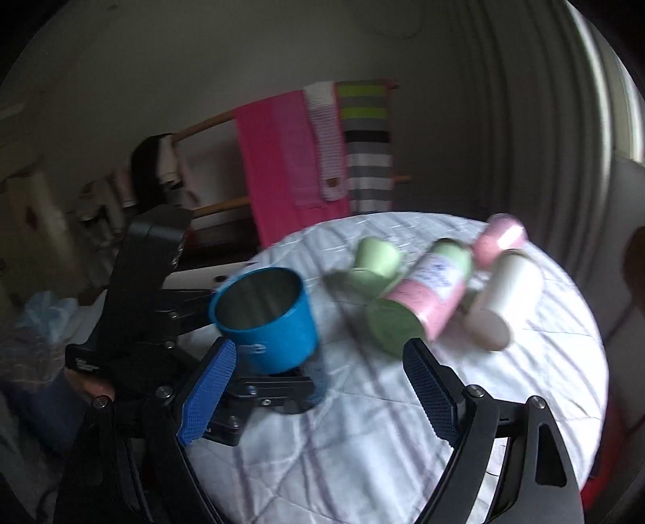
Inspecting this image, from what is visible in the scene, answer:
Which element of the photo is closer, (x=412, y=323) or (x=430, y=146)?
(x=412, y=323)

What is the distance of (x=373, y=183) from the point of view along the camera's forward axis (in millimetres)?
1033

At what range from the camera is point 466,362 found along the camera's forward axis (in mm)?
186

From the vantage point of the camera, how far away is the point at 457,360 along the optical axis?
19.0 centimetres

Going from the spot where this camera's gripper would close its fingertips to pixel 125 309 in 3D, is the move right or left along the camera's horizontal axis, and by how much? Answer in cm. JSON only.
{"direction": "left", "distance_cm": 9.0}

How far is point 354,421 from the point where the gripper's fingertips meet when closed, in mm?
89

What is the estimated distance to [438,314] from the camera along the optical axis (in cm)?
18.5

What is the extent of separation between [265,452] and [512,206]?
3.772 feet

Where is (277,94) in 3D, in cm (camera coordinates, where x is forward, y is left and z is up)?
(108.5, 22.4, 99.7)

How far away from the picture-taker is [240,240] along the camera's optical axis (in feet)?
4.342

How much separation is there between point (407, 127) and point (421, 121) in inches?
3.56

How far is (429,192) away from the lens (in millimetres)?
1261

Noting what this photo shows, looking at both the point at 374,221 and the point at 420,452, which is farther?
the point at 374,221

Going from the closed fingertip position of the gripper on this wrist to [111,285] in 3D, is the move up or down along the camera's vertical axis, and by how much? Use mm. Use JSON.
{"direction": "up", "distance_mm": 32}

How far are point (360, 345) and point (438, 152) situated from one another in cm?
132.4

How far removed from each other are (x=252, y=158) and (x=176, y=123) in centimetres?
71.2

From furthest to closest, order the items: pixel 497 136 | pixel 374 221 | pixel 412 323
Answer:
pixel 497 136 > pixel 374 221 > pixel 412 323

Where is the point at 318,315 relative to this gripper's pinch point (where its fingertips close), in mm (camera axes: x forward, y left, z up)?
(151, 0, -8)

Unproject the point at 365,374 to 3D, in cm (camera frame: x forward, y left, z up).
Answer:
(20.4, -4.1, -8.6)

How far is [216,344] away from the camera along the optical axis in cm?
10.5

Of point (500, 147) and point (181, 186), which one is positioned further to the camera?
point (181, 186)

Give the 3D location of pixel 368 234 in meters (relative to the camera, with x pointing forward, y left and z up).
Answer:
(0.427, -0.088, 0.073)

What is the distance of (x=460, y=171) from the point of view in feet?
3.804

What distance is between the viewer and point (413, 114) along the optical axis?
1.050 metres

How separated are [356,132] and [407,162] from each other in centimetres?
40.8

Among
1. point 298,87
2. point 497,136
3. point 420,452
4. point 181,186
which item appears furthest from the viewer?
point 181,186

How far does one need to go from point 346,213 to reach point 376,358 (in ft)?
3.194
